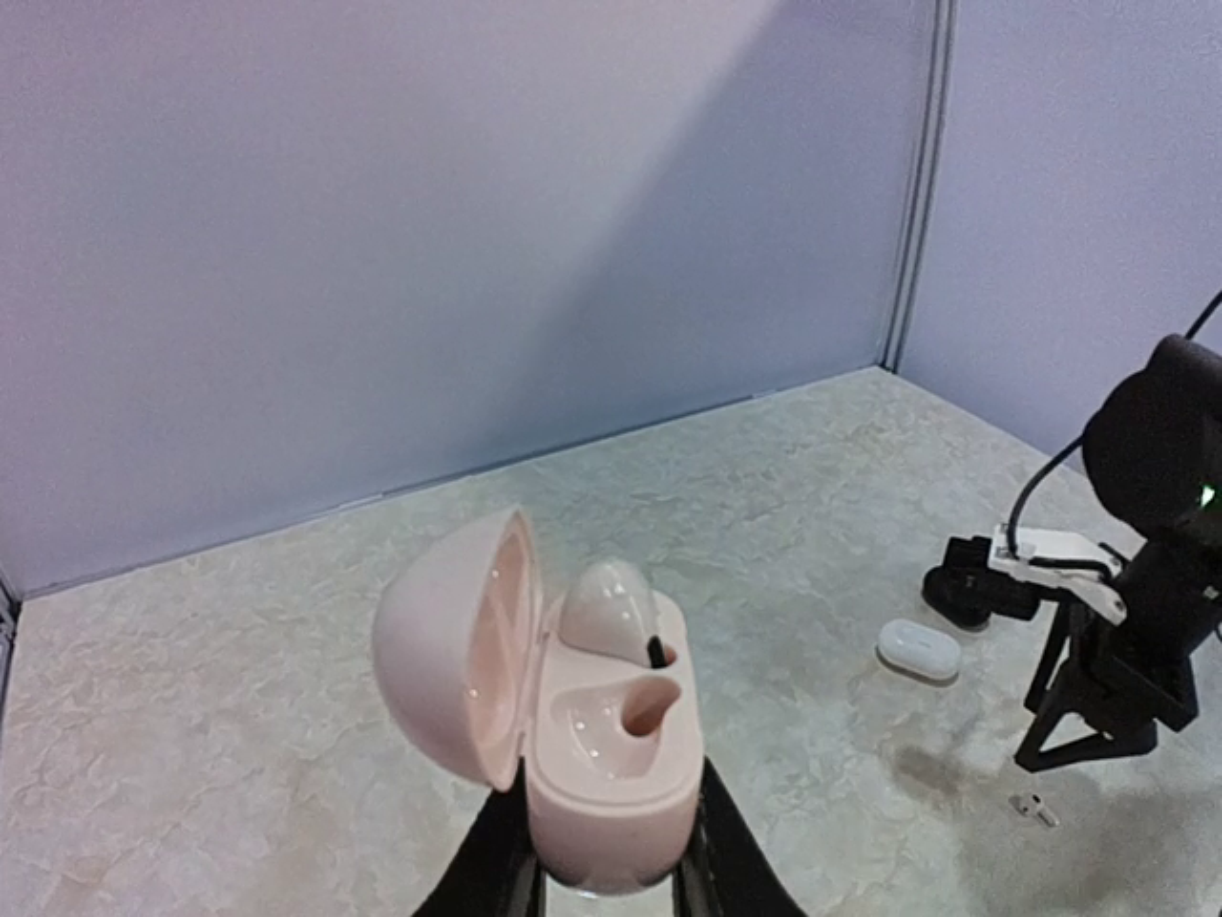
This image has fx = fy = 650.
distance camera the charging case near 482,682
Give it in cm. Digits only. 6.9
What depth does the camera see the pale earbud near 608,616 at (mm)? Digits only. 85
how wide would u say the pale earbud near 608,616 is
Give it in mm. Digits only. 13
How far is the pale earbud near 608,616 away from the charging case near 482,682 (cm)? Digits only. 2.1
